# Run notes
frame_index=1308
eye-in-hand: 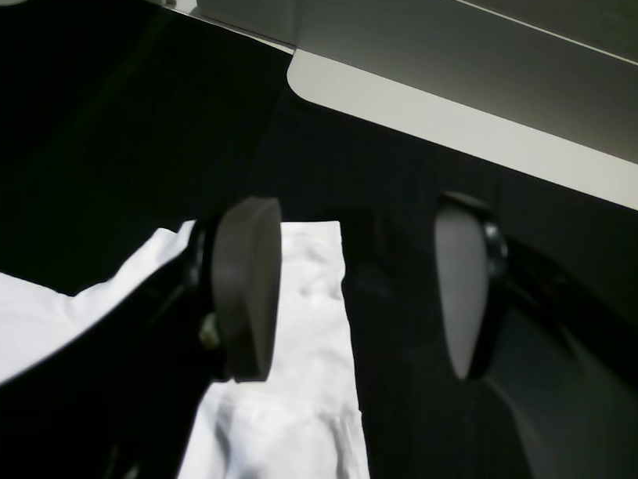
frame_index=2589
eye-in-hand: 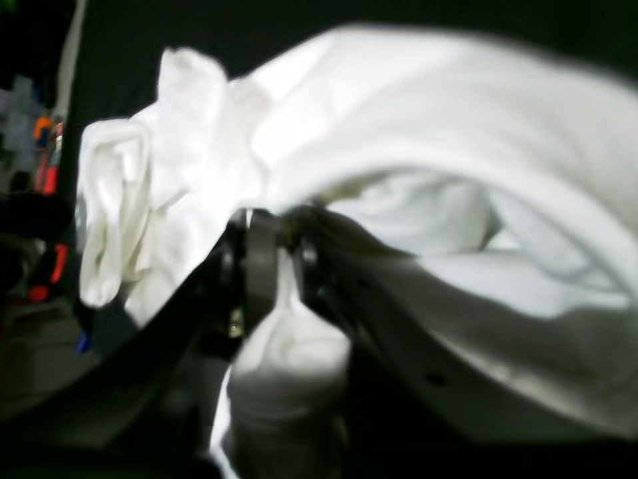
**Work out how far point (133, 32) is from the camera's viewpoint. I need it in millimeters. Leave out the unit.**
324

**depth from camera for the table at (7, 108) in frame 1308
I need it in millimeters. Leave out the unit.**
355

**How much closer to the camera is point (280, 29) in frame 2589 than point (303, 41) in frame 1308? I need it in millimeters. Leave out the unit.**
223

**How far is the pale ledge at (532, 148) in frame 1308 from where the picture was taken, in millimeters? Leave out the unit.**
406

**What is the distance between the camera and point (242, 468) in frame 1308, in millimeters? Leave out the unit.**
275

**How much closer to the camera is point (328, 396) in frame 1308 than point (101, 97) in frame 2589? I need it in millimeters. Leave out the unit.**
71

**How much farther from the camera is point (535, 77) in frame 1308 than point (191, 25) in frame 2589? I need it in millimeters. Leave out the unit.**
120

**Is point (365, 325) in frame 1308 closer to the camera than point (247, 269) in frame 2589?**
No

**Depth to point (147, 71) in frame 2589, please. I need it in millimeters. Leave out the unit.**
294

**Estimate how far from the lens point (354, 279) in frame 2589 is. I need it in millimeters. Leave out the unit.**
84

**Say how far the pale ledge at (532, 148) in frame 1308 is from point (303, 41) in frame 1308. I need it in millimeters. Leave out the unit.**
246

